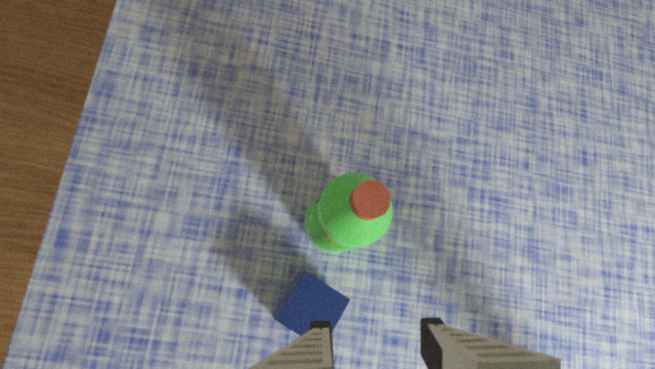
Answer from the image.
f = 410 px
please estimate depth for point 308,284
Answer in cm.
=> 38.8 cm.
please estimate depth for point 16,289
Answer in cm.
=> 109.6 cm.
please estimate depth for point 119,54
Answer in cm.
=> 45.6 cm.
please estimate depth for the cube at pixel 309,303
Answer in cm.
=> 38.4 cm.
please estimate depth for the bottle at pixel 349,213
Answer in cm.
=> 33.0 cm.
